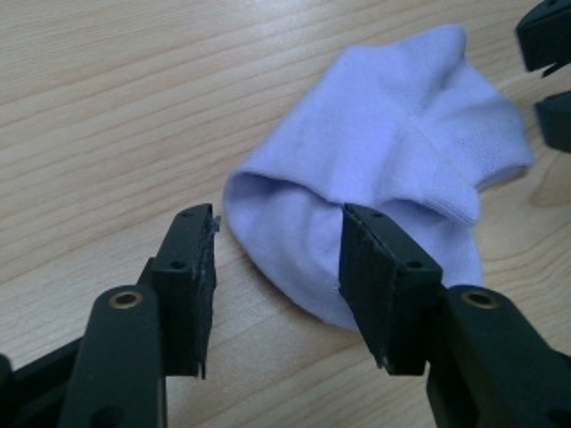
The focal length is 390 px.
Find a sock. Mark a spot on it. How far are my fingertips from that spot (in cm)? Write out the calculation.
Where the fingertips would meet: at (270, 239), depth: about 11.4 cm
Sock: at (398, 138), depth: about 14.4 cm
Forward = object depth - fingertip depth = 14.4 - 11.4 = 3.0 cm
Right of the fingertips: about 5.1 cm
Down from the fingertips: about -3.6 cm
Straight-line distance = sqrt(forward^2 + right^2 + down^2) = sqrt(3.0^2 + 5.1^2 + (-3.6)^2) = 6.9 cm
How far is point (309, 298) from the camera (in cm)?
11.9
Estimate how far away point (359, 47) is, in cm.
16.3
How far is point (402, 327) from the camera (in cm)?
7.1
